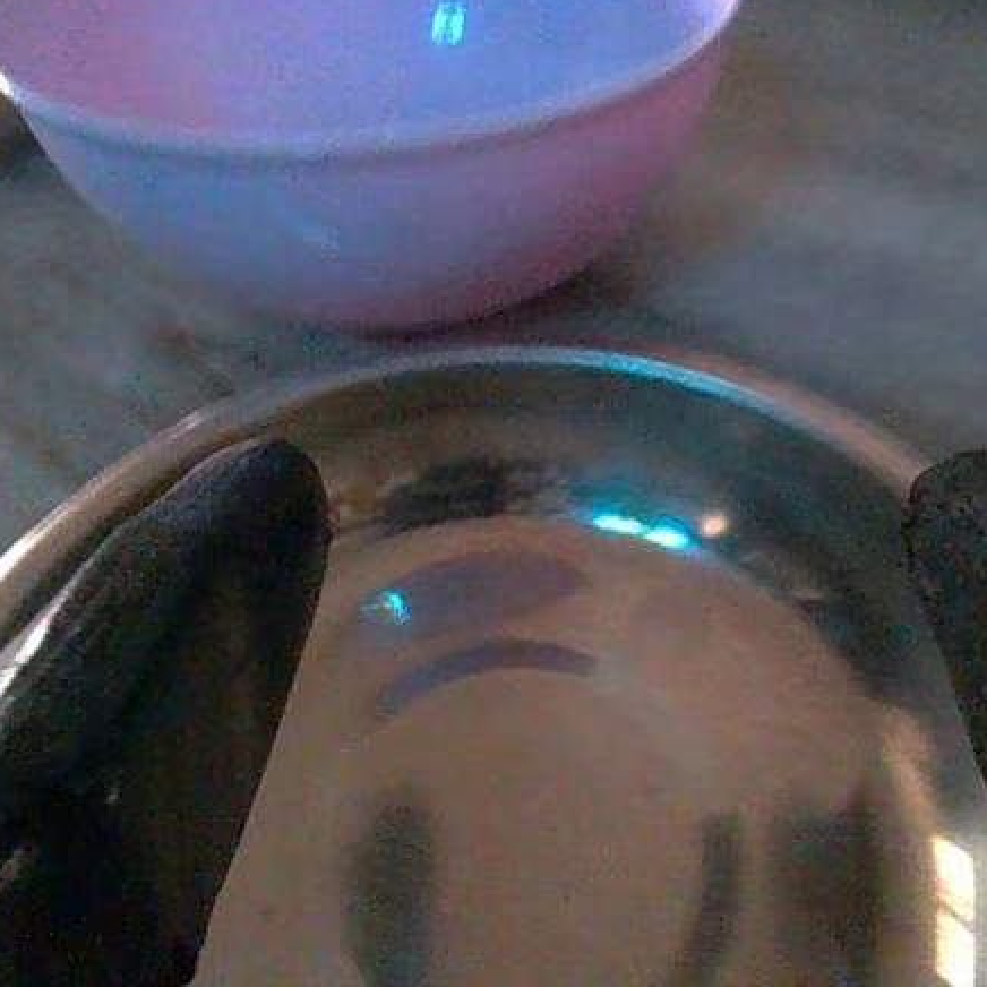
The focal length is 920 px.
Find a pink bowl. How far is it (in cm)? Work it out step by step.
Pixel: (413, 173)
Opposite edges: (26, 114), (700, 114)
Apparent size = 700 - 26 = 674 px
True size: about 11.6 cm
Distance = focal length * true size / apparent size = 920 * 11.6 / 674 = 15.8 cm
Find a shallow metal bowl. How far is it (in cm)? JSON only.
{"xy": [619, 727], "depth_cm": 13.5}
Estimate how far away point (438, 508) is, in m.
0.16
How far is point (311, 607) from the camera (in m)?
0.10
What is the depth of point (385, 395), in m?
0.16
